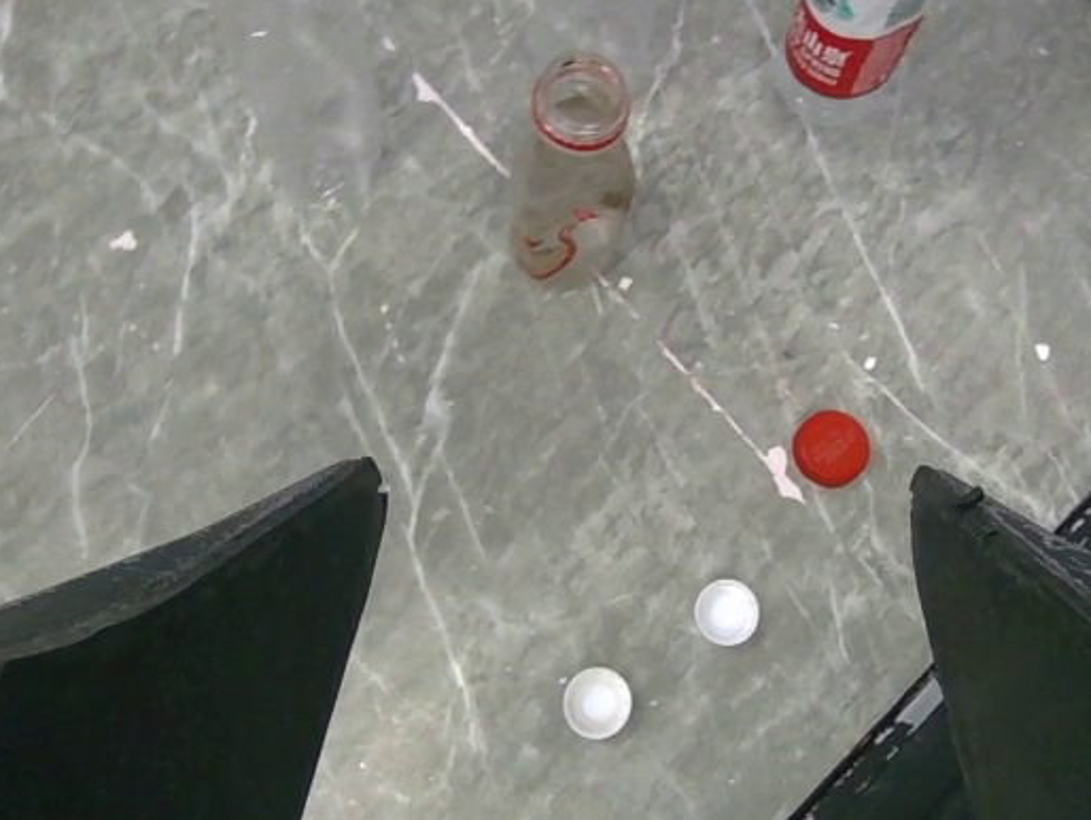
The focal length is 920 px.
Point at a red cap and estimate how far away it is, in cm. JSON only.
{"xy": [830, 445], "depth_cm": 48.1}
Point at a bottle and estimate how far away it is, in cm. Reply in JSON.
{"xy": [574, 160], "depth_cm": 39.0}
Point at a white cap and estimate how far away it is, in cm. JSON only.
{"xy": [599, 699], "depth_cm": 42.5}
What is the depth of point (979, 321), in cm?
53.1
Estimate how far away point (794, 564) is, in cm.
46.7
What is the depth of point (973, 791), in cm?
11.6
